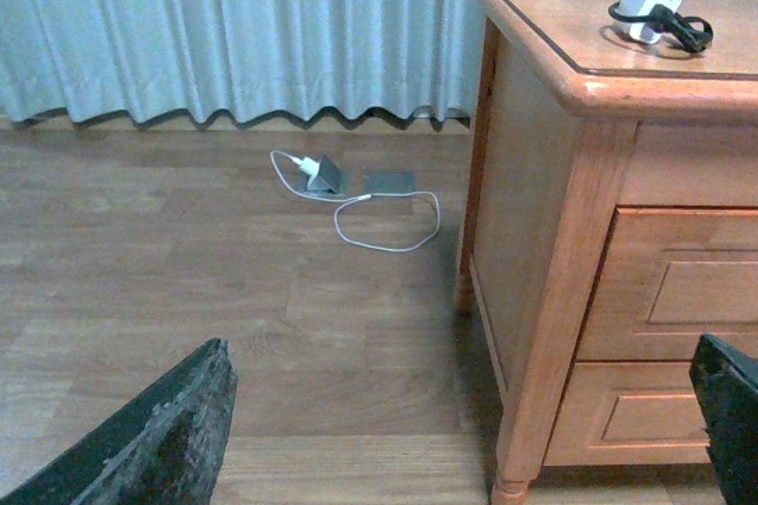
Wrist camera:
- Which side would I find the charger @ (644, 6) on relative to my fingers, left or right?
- Looks like right.
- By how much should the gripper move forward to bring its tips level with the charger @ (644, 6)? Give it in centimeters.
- 33.2 cm ahead.
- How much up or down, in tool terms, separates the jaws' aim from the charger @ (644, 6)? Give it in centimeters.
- The charger @ (644, 6) is 2.5 cm up.
